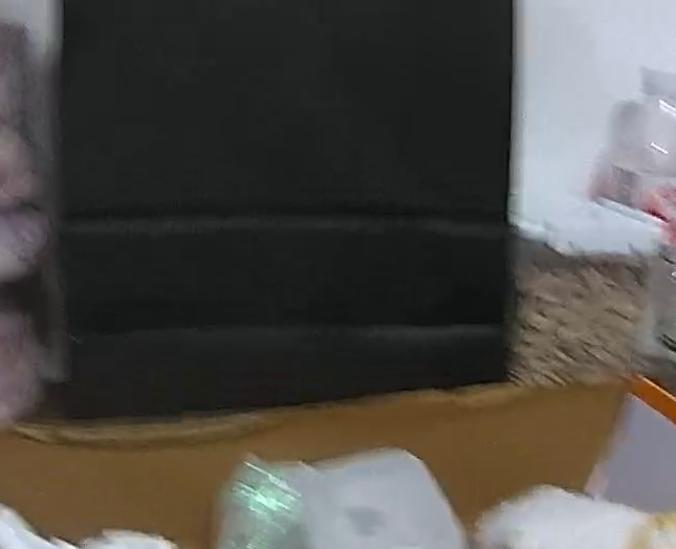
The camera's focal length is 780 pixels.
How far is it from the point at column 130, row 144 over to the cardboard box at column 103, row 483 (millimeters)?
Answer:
Roughly 186 millimeters.
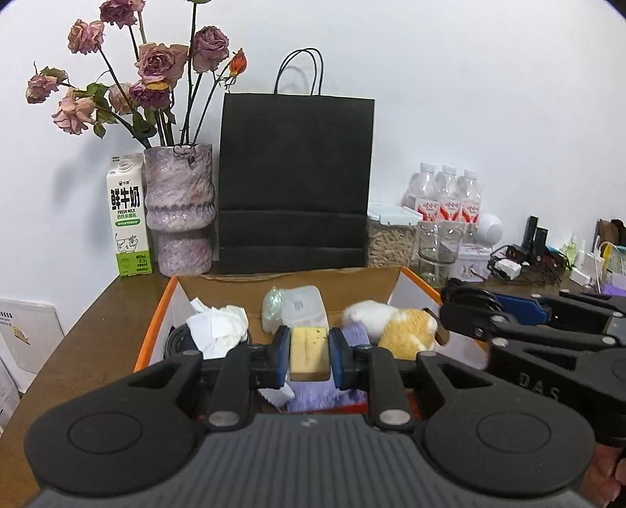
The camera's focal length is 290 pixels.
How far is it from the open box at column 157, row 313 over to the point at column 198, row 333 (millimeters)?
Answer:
Roughly 64 millimeters.
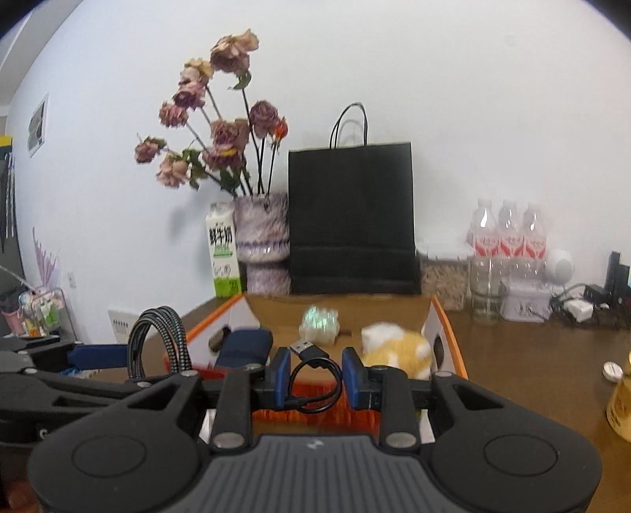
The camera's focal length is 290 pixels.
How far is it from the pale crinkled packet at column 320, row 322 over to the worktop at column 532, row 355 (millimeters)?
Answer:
Roughly 347 millimeters.
